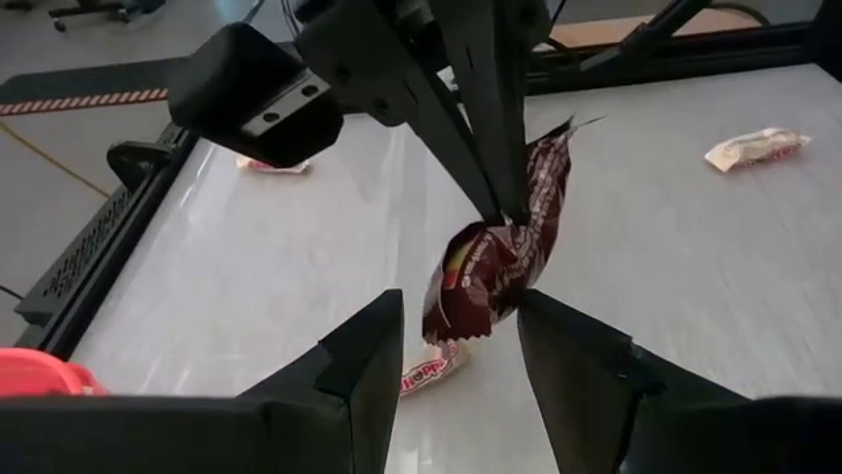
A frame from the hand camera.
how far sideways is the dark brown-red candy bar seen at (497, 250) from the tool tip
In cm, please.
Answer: 1.3 cm to the right
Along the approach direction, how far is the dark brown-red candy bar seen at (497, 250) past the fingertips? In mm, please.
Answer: ~29 mm
